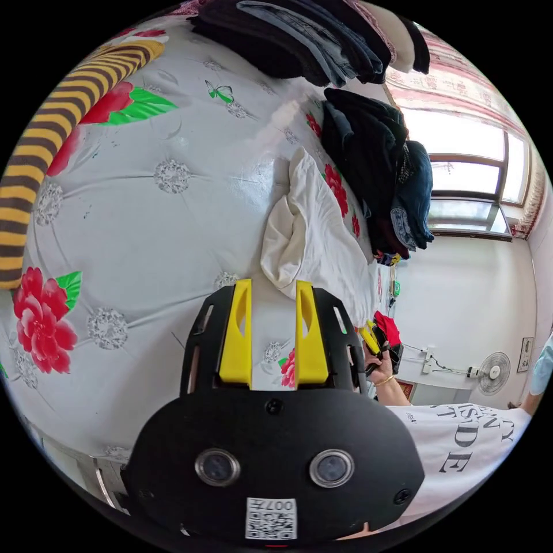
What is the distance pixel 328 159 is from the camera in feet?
1.208

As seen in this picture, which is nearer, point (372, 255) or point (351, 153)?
point (351, 153)

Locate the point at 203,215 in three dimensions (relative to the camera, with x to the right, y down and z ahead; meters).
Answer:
(-0.077, -0.068, 0.150)

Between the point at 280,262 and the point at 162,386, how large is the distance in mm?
204

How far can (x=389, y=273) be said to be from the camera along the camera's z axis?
1620 mm

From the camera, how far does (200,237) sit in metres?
0.152

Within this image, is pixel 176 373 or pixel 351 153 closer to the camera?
pixel 176 373

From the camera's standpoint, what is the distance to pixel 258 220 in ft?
0.676

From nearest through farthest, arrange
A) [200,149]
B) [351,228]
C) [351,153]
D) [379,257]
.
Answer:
1. [200,149]
2. [351,153]
3. [351,228]
4. [379,257]

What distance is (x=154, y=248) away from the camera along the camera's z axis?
0.119 metres

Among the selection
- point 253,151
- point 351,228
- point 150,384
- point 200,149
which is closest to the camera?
point 150,384

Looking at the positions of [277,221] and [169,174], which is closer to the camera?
[169,174]

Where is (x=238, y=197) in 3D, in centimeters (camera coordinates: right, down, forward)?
(-4.8, -10.1, 18.0)

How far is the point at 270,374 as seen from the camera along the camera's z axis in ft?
0.770

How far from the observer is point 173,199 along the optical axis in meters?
0.125

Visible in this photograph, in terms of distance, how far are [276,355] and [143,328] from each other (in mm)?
194

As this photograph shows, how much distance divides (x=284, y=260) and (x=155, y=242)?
0.153m

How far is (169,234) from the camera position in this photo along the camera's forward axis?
12.7 centimetres

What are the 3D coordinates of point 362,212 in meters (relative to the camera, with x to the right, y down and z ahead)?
(0.359, -0.290, 0.602)

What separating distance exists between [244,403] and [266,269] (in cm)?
17.1

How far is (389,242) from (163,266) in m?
0.841

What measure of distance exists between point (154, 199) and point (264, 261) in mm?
144

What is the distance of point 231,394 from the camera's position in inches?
1.91
